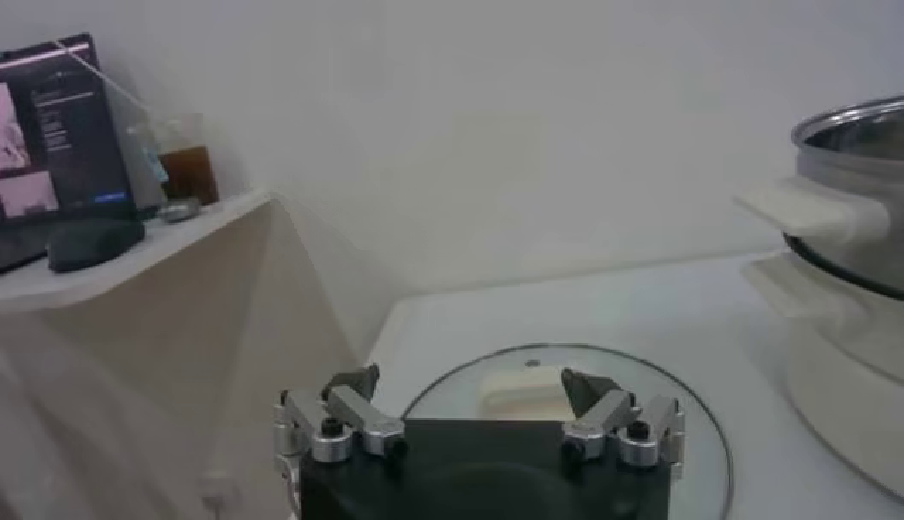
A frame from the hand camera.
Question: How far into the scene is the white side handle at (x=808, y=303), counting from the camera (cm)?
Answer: The camera is 29.4 centimeters from the white side handle at (x=808, y=303).

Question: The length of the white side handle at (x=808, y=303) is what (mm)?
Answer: That's around 83 millimeters.

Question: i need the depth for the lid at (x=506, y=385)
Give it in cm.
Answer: 38.2 centimeters from the camera.

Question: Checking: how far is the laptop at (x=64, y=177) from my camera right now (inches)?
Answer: Looks like 27.2 inches.

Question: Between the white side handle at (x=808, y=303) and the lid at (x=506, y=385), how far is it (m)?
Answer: Approximately 0.217 meters.

